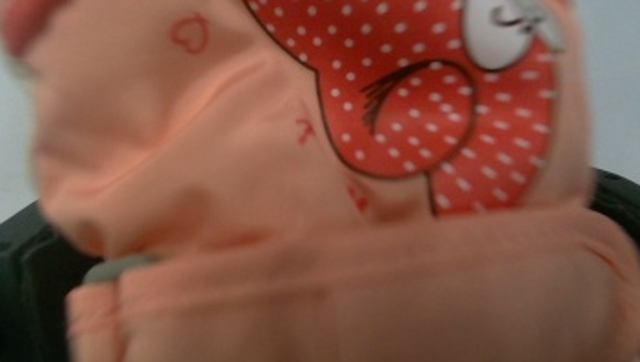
Input: What's the depth of the spot at column 631, row 148 in this frame? (in cm) Number only.
Output: 13.6
Input: If I drew a straight line from the spot at column 6, row 99 to the spot at column 591, row 73, how long would it be? (in cm) Number only.
Output: 20.4
Input: What's the depth to the spot at column 617, row 170? (in cm) Number only.
Output: 13.5
Input: The spot at column 6, row 99 — depth? (in cm) Number only.
Output: 13.1
Input: From where this photo was taken, how far away is the spot at column 628, row 13? (in cm) Number only.
Output: 14.7
